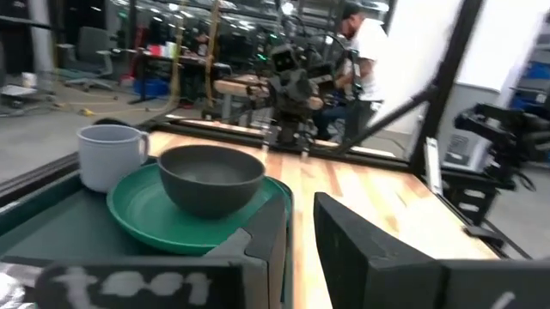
Query: How much is the distance from the point at (507, 27) to the point at (175, 19)?
1. 3.95 m
2. 6.96 m
3. 2.24 m
Result: 1
Query: Is the point at (326, 77) more distant from the camera than 0.4 m?
1. No
2. Yes
Result: 2
Query: Is it the case that the point at (174, 54) is closer to the camera than the point at (507, 27)?
1. No
2. Yes
Result: 1
Query: Where along the depth axis is the point at (485, 37), counting from the camera?
1. 2.08 m
2. 1.15 m
Result: 1
Query: From this vantage point, how far off is the point at (175, 19)?
1. 26.09 m
2. 7.57 m
3. 14.06 m
4. 4.08 m
Result: 4
